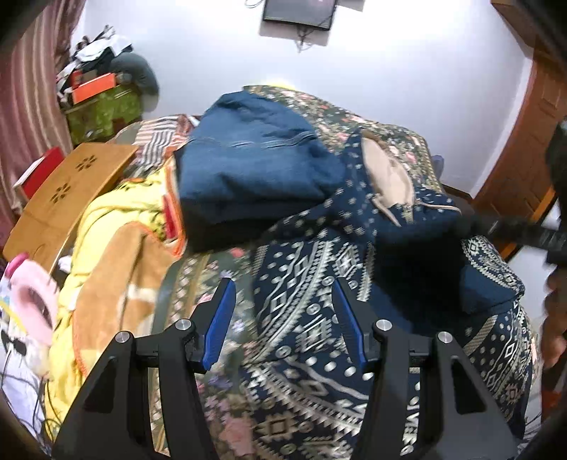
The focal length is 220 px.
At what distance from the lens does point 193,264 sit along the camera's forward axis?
0.986 ft

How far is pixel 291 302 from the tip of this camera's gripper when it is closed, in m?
0.12

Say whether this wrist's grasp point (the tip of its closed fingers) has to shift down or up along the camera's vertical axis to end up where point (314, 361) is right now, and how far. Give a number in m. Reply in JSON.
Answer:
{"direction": "down", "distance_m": 0.094}

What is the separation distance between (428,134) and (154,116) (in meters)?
2.08

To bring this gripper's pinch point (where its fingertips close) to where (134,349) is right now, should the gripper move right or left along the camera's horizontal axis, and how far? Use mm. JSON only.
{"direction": "left", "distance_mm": 57}

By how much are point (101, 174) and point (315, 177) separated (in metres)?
0.55

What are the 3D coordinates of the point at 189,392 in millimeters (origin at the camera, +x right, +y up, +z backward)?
(-28, -48, -45)

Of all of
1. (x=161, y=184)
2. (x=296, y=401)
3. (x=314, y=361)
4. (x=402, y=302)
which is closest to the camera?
(x=296, y=401)

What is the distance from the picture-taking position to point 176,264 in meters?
0.30

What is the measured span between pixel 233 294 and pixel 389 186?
331 millimetres

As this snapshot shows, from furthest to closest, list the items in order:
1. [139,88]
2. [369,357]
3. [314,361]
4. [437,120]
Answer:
[437,120] → [139,88] → [314,361] → [369,357]

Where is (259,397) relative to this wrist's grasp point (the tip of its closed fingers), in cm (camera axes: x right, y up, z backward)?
(-2.4, -12.9, -3.1)

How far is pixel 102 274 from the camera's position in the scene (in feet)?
0.70

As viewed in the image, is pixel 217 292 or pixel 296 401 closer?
pixel 217 292

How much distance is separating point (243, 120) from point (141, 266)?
0.949ft

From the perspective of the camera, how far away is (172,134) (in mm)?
731

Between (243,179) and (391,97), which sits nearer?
(243,179)

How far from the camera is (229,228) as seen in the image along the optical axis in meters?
0.30

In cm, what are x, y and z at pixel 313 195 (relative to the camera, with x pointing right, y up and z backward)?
(3.6, 4.1, -27.4)

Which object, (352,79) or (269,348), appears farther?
(352,79)

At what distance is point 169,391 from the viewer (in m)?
0.04

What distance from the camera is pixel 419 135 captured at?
713 millimetres

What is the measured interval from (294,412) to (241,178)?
252mm

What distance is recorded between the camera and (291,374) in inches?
6.80

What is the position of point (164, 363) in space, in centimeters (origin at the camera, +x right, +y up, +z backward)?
(-3.9, -4.5, -5.3)

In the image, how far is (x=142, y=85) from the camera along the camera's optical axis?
3.174 feet

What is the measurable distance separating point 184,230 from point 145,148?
1.957 ft
